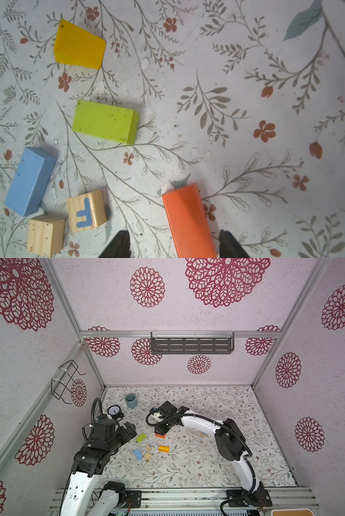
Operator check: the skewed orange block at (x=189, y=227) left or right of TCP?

right

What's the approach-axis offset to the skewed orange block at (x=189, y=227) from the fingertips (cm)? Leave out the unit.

3.2

